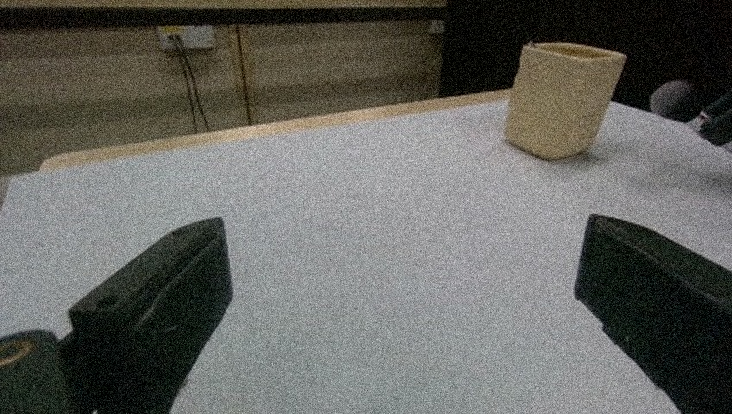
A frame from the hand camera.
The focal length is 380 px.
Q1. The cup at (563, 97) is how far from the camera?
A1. 370mm.

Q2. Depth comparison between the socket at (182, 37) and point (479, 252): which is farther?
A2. The socket at (182, 37).

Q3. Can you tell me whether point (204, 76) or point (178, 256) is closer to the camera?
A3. Point (178, 256).

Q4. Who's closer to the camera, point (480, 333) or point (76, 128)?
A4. Point (480, 333).

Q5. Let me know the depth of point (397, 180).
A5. 359mm.

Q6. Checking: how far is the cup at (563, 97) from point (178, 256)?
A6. 398mm.

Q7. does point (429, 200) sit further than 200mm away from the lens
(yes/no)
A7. Yes.

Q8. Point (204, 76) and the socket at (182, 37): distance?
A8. 148mm.

